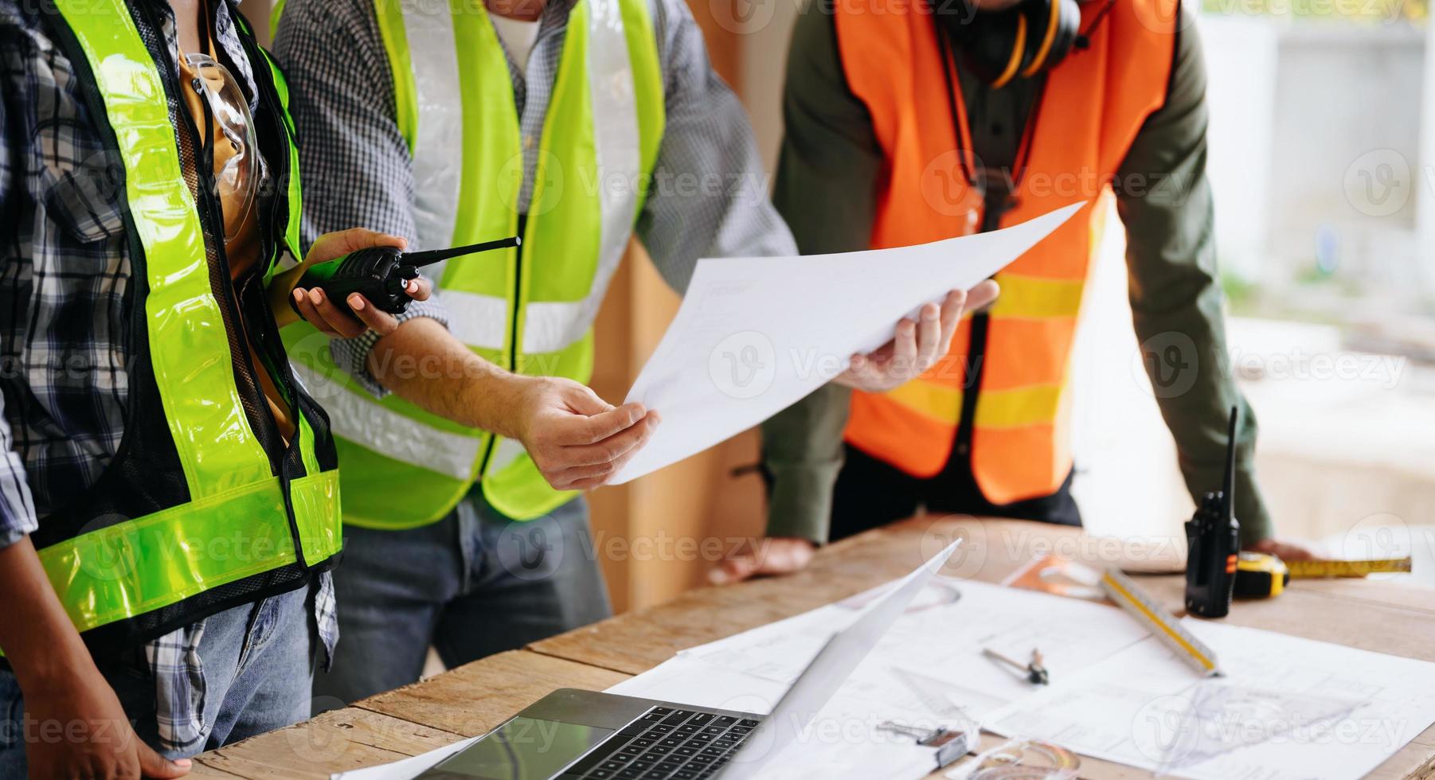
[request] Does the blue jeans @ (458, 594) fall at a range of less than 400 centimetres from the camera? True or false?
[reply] true
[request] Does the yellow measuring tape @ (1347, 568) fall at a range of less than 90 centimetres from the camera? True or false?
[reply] false
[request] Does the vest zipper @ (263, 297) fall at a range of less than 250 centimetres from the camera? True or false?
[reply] true
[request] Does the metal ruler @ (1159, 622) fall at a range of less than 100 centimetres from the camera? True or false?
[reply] false
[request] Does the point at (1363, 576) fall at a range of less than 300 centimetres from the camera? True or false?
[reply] true
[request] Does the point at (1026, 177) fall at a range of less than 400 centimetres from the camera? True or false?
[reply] true
